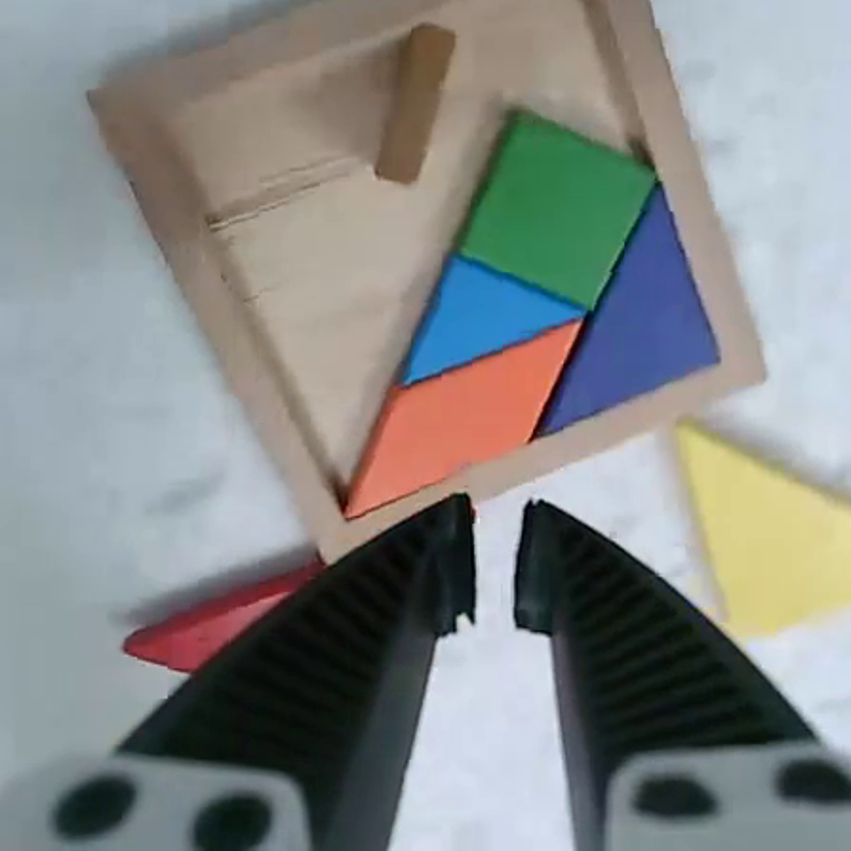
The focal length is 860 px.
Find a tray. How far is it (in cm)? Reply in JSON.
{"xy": [303, 271], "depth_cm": 20.0}
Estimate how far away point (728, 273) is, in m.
0.21
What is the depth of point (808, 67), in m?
0.21
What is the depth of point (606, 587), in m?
0.11
